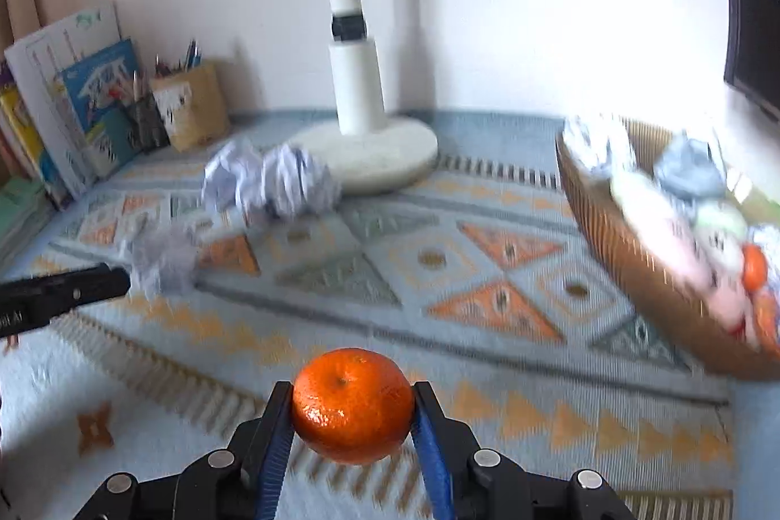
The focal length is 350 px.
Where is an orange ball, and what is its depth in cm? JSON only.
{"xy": [352, 403], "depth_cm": 9.4}
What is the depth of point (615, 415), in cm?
13.7
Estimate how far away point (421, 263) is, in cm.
22.6
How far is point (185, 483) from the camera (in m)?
0.064
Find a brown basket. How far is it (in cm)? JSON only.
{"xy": [634, 277], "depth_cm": 12.7}
